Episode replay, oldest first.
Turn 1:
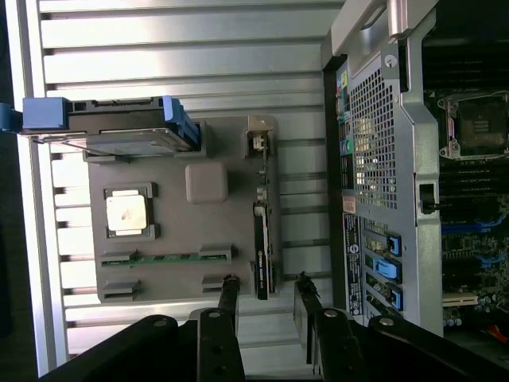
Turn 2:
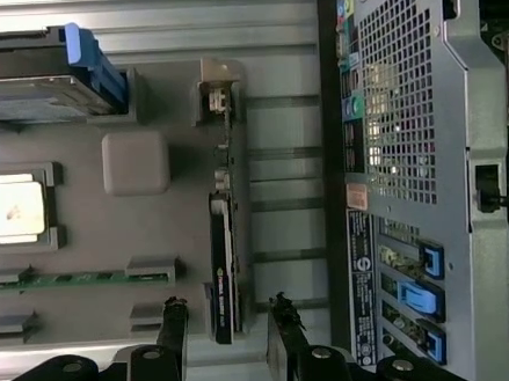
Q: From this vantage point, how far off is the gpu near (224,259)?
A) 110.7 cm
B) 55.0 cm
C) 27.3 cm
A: C
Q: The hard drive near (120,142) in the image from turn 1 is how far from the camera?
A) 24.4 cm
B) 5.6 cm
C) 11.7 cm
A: A
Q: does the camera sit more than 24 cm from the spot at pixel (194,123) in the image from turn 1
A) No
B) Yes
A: B
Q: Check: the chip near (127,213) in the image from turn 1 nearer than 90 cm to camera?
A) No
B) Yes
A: B
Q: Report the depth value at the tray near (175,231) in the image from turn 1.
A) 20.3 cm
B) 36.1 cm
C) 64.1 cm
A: B
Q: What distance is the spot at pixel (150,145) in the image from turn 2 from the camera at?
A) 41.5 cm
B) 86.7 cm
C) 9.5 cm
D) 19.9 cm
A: D
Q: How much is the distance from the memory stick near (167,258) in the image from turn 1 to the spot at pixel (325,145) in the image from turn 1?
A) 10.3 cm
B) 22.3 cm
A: B
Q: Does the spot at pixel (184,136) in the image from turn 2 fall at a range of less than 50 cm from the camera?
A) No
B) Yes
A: B
